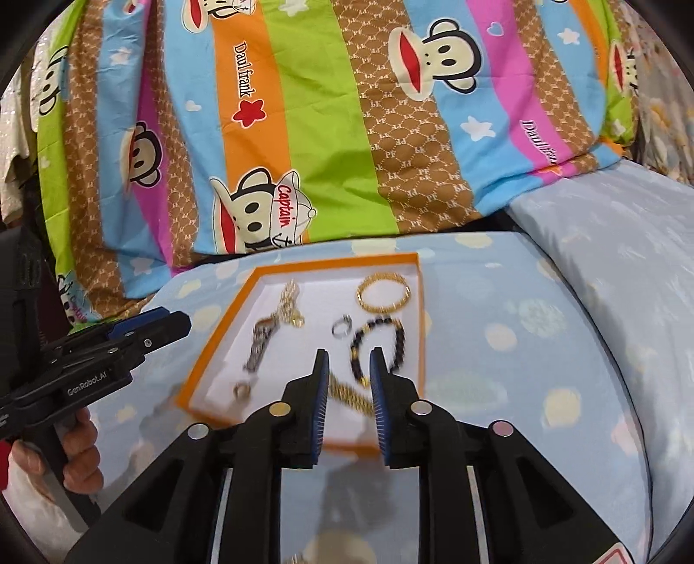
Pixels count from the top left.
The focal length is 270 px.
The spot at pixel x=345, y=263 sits 31.2 cm from the camera.
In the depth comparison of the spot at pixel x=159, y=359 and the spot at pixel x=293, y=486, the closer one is the spot at pixel x=293, y=486.
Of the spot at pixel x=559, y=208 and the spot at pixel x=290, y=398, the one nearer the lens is the spot at pixel x=290, y=398.
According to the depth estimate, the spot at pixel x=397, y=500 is 13.5 cm from the camera.
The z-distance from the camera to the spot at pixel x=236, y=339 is 28.5 cm.
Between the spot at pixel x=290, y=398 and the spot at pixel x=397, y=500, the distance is 12.2 cm.
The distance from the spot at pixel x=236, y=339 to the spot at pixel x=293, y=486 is 18.0 cm.
